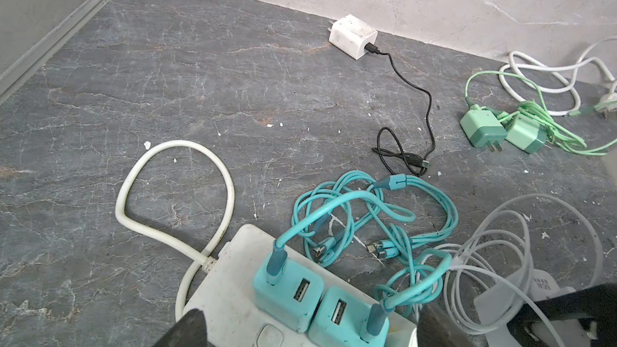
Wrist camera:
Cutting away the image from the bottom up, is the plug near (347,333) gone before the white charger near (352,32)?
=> yes
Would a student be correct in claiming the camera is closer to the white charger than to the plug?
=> no
